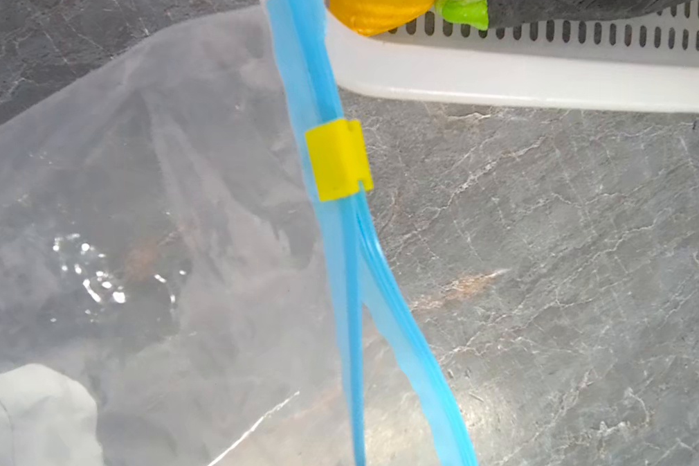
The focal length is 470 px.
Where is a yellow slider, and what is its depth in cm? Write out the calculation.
Location: (337, 160)
Endpoints: (312, 165), (366, 153)
Apparent size = √((366 − 312)² + (165 − 153)²) = 55 px
True size ≈ 1.1 cm
Depth = focal length × true size ÷ apparent size = 470 × 1.1 ÷ 55 = 9.4 cm
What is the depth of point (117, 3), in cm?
20.5
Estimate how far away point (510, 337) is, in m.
0.262
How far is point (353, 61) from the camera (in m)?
0.126
